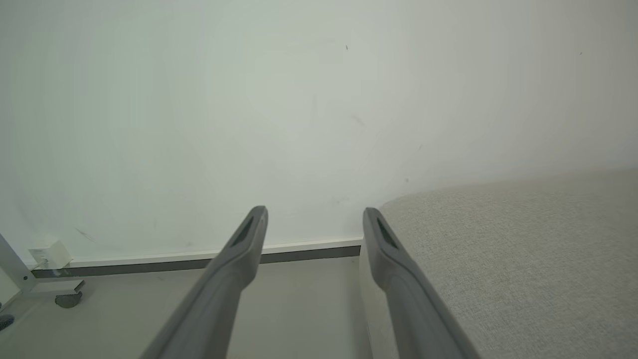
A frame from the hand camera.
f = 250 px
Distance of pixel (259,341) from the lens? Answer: 58.6 cm.
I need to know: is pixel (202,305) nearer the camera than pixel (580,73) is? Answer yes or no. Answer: Yes.
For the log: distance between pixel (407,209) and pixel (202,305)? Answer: 38.7 cm.
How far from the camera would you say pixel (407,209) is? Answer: 40.8 cm.
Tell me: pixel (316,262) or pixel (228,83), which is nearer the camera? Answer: Pixel (228,83).
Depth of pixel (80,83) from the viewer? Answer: 55.8 cm.
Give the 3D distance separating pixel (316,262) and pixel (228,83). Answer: 56.8 cm.
